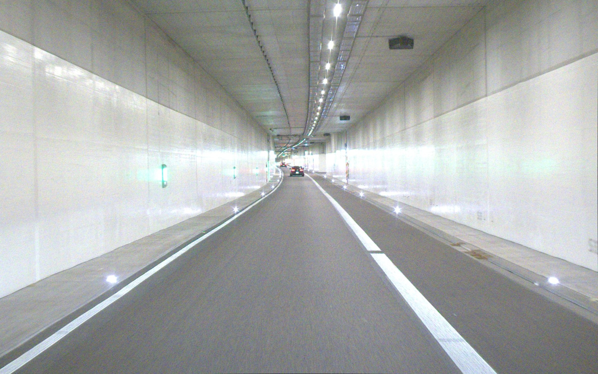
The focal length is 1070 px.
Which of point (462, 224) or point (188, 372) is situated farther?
point (462, 224)

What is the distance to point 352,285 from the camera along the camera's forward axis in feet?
46.1

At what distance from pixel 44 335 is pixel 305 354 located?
2412 millimetres

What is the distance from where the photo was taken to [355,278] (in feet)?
48.7

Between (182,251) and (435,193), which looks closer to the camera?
(182,251)

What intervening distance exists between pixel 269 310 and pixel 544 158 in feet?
28.0

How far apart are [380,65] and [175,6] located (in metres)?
15.1

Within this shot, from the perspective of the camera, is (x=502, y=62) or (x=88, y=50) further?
(x=502, y=62)

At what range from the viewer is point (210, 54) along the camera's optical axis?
105ft

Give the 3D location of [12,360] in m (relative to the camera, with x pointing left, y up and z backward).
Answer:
(2.24, -1.38, -8.39)

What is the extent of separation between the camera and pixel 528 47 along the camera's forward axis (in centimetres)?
1993

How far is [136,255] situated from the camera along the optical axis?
18.1 metres

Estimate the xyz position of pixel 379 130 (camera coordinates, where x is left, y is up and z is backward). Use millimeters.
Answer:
(-5111, 3240, -66192)

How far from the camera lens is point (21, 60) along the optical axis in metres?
12.7

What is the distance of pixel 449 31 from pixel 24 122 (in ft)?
54.3

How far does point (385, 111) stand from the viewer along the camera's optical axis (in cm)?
6163

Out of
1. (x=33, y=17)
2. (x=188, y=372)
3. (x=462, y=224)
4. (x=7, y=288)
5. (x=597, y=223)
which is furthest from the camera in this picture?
(x=462, y=224)

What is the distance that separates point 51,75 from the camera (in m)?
14.1

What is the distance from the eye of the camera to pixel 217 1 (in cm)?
2190

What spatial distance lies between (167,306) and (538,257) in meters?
8.35

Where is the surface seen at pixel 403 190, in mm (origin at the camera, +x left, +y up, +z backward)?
(-4924, -346, -49400)

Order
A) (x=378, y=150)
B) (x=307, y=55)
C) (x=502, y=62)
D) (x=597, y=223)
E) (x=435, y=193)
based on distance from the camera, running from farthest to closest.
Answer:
1. (x=378, y=150)
2. (x=435, y=193)
3. (x=307, y=55)
4. (x=502, y=62)
5. (x=597, y=223)

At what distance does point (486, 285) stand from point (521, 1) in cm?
820
